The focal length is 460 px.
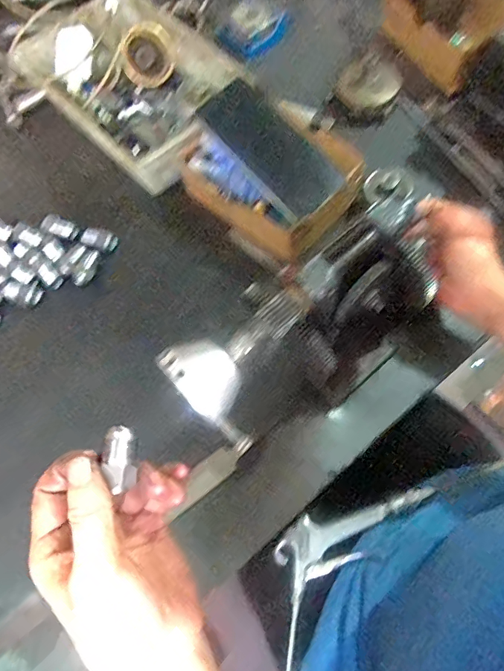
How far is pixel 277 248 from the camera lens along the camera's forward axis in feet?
1.596

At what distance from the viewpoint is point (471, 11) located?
0.570m

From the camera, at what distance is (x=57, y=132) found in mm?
574

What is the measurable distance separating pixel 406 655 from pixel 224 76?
62.3 cm

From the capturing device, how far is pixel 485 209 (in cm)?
50.7

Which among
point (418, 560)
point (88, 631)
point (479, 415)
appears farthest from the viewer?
point (479, 415)

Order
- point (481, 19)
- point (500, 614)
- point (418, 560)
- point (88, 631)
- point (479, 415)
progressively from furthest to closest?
point (479, 415) > point (481, 19) > point (418, 560) > point (500, 614) > point (88, 631)

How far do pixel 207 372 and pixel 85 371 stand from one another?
0.283m

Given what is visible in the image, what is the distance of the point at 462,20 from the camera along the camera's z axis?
0.593 metres

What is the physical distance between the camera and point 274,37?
62.3cm

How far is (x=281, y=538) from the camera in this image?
489mm

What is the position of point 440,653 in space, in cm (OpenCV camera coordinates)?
(16.5, 28.0, 38.4)

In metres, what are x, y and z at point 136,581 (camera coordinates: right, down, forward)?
(-0.056, 0.121, 0.226)

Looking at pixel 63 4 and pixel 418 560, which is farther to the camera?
pixel 63 4

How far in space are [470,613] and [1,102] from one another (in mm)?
773

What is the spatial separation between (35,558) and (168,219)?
0.379 m

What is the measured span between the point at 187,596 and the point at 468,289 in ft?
1.060

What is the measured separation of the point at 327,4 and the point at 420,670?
0.839m

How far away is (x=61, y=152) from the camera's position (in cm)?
56.1

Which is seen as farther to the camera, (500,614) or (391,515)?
(391,515)

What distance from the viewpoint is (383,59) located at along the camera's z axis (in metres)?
0.539

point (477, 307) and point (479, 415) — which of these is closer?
point (477, 307)

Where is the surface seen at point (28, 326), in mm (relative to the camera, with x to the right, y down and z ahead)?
(-229, -9, 492)
